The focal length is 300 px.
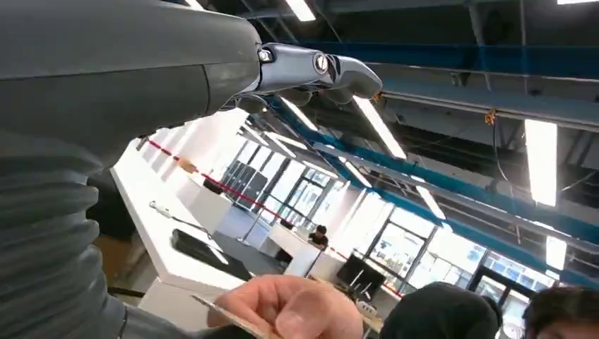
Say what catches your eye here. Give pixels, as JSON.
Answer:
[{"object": "card", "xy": [234, 318]}]

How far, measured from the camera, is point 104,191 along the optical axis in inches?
25.99
